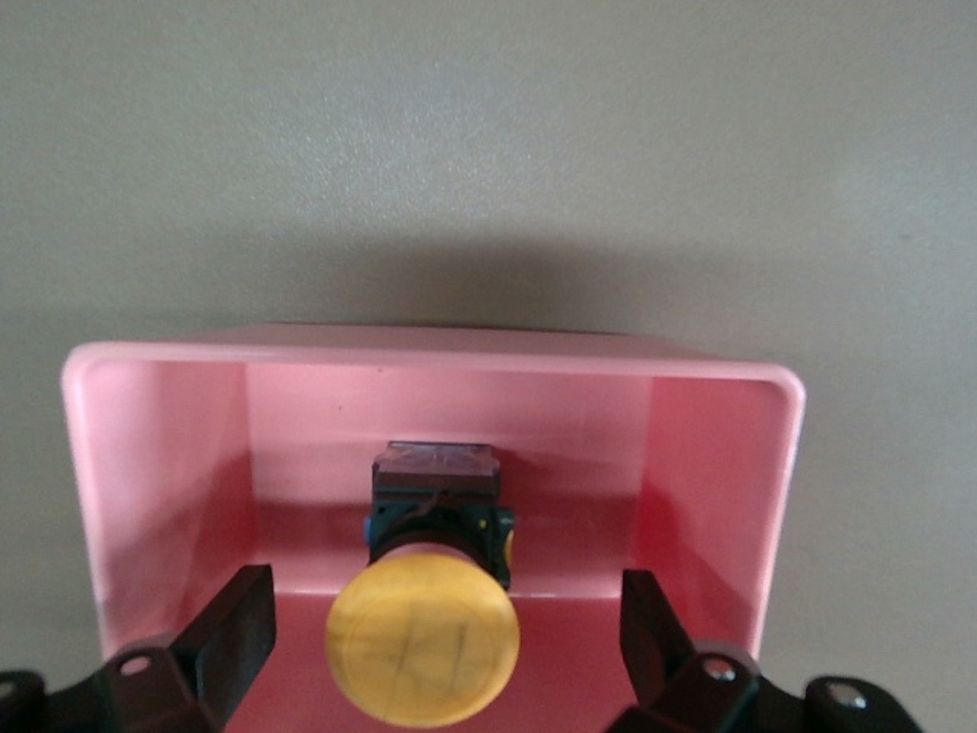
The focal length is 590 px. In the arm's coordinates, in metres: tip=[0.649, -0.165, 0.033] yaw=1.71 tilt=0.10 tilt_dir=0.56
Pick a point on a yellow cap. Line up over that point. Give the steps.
Yellow cap: at (423, 640)
Where the gripper would land: (453, 583)
Gap right in the picture ≈ -0.005 m
Gap up in the picture ≈ 0.017 m, after correcting for the viewing angle (in raw pixels, the point is below the landing spot)
Picture right, in the arm's axes = (cos(yaw), sin(yaw)) = (cos(1.71), sin(1.71)) = (-0.139, 0.990)
Picture up, in the arm's axes = (-sin(yaw), cos(yaw)) = (-0.990, -0.139)
Move = gap right × picture right + gap up × picture up = -0.005 × (-0.139, 0.990) + 0.017 × (-0.990, -0.139) = (-0.016, -0.007) m
Target = tip + move = (0.649, -0.165) + (-0.016, -0.007) = (0.633, -0.172) m
Distance to move = √((-0.016)² + (-0.007)²) = 0.017 m
Lined up before the move (within 0.02 m)? 0.017 < 0.02, so yes
